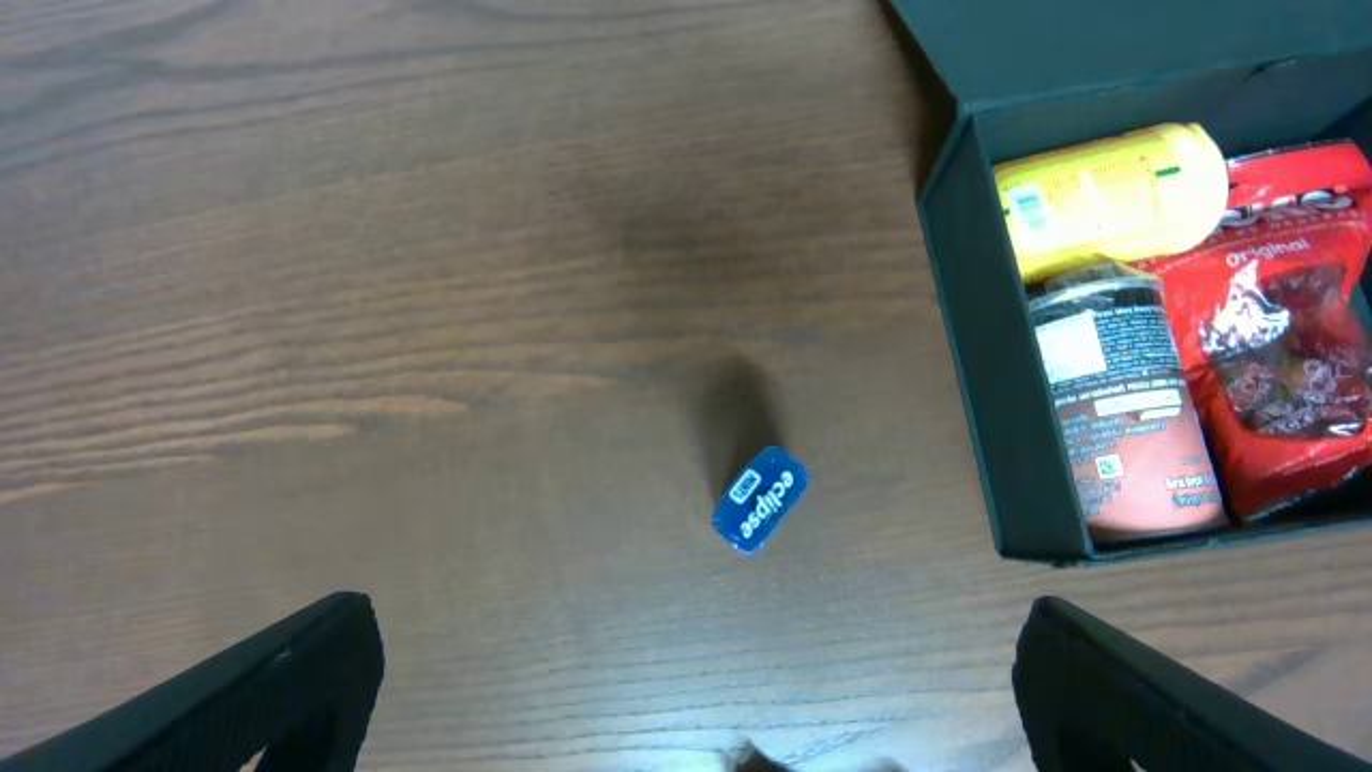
What's the minimum gripper opening that fits around the small blue Eclipse gum pack, in centimeters? Roughly is fine. Answer in a sentence.
A grasp on the small blue Eclipse gum pack requires a jaw opening of about 2cm.
what is distance of the small blue Eclipse gum pack to the camera
Use centimeters. Roughly is fine. Answer in a sentence.
Relative to the camera, the small blue Eclipse gum pack sits at a depth of 26cm.
Actual length of the small blue Eclipse gum pack, please. Use centimeters. Roughly is fine. Answer in a sentence.
End to end, the small blue Eclipse gum pack spans about 4cm.
